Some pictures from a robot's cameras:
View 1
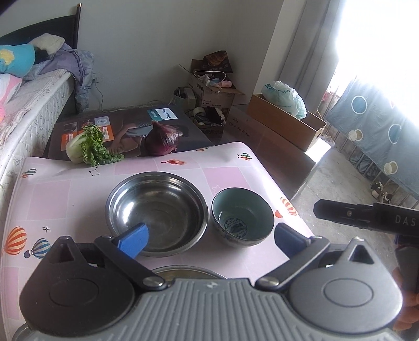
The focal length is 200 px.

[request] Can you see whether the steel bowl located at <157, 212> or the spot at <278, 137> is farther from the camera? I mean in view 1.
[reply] The spot at <278, 137>
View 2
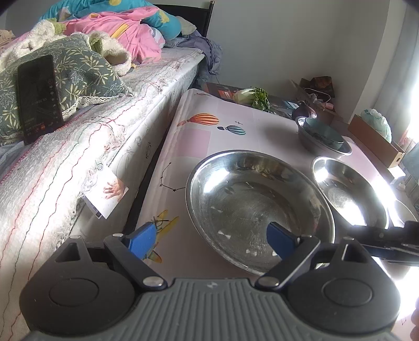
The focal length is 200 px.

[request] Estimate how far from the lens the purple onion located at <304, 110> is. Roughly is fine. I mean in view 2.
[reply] 0.63 metres
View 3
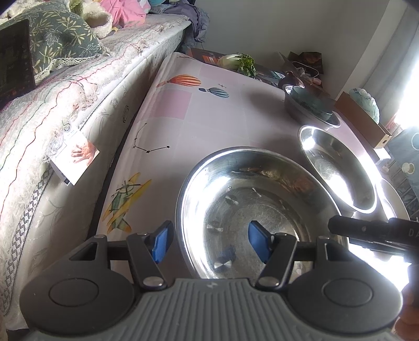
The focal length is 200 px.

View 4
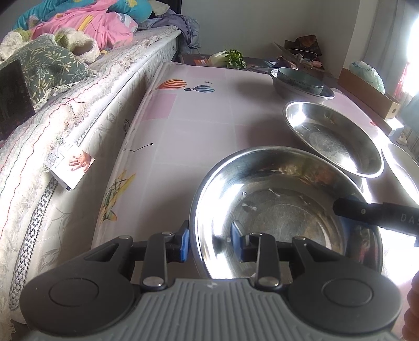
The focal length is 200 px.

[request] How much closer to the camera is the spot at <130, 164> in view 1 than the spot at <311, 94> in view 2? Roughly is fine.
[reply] 1.10 metres
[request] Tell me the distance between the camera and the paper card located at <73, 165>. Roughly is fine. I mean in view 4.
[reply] 0.21 metres
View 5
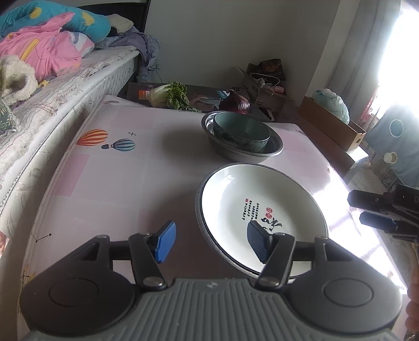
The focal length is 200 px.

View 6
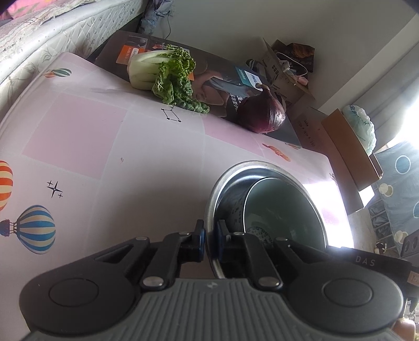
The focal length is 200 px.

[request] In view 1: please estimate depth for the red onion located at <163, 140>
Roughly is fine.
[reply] 0.49 metres
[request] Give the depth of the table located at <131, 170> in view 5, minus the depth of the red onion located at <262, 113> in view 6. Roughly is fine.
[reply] -0.06 metres
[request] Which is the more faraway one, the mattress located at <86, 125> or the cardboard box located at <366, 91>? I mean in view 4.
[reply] The cardboard box
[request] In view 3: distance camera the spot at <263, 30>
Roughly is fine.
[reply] 1.38 metres
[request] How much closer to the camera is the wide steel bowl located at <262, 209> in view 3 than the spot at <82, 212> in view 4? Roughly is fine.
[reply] 0.08 metres
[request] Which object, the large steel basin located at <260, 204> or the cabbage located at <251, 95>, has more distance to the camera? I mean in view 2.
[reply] The cabbage
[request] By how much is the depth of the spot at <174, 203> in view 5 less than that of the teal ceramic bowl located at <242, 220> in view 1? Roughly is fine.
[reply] 0.11 metres
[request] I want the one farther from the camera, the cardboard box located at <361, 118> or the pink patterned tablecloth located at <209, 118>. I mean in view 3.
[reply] The cardboard box
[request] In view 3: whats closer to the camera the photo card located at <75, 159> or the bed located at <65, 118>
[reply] The bed
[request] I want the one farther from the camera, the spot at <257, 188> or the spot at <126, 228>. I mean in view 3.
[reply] The spot at <257, 188>
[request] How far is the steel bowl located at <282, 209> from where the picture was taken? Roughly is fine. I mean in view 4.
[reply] 0.18 metres
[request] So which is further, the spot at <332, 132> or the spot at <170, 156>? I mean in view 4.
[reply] The spot at <332, 132>
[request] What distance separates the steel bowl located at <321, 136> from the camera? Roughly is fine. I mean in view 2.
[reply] 0.38 metres
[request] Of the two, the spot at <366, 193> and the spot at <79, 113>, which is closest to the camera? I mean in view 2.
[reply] The spot at <79, 113>
